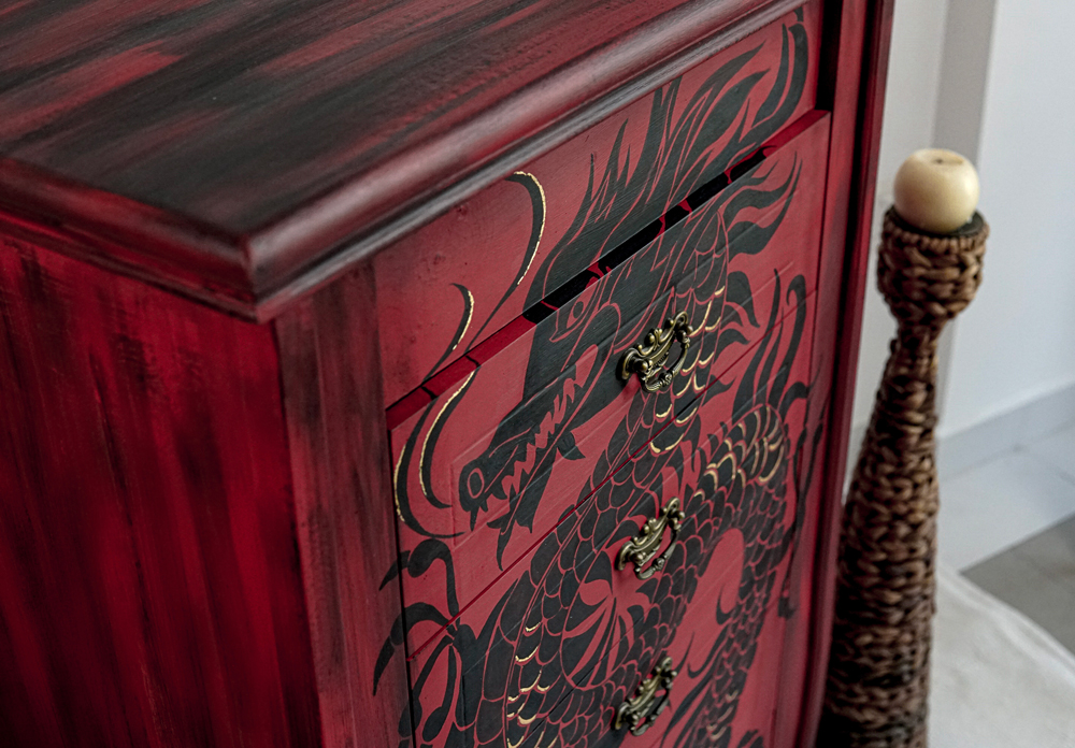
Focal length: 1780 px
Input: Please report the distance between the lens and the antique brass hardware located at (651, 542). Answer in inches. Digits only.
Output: 62.7
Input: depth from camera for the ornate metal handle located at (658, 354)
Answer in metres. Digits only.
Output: 1.494
